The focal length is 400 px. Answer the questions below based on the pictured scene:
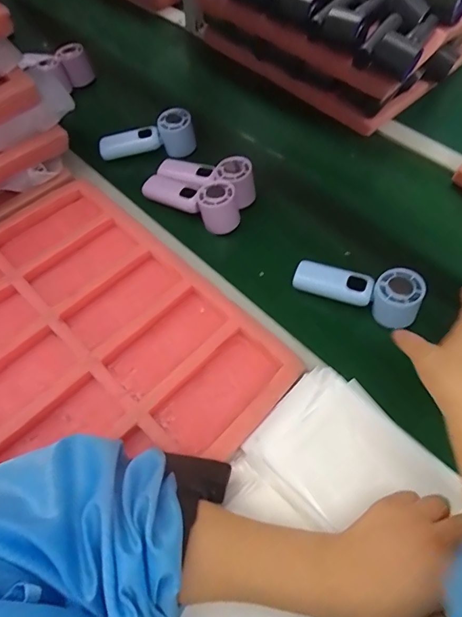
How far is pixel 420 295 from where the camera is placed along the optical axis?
0.47 meters

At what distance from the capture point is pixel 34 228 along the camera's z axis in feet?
1.87

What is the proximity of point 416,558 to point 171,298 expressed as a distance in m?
0.34

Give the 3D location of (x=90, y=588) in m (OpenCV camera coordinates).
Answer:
(-0.094, 0.187, 0.279)

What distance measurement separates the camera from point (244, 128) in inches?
48.93

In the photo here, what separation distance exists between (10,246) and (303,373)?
429 millimetres

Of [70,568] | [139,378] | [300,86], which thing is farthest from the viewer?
[300,86]

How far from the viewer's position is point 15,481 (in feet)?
1.03

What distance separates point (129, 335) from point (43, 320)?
109 millimetres

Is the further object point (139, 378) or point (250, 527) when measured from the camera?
point (139, 378)

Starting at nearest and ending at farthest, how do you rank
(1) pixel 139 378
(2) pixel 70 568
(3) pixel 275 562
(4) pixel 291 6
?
(2) pixel 70 568
(3) pixel 275 562
(1) pixel 139 378
(4) pixel 291 6

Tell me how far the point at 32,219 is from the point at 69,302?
0.543 feet

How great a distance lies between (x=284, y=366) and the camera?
45.0 cm

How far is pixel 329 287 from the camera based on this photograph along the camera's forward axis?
51.2 cm

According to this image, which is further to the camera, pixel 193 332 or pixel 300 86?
pixel 300 86

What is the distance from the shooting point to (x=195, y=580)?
12.51 inches

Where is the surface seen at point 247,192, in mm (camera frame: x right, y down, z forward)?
(24, -169, 583)

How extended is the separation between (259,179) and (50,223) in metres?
0.53

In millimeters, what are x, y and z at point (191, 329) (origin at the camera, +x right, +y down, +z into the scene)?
(-48, 24, 490)

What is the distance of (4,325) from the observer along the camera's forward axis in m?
0.48

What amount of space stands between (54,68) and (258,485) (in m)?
0.79

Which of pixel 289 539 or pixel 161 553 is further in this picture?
pixel 289 539

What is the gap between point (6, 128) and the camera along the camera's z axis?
0.52m
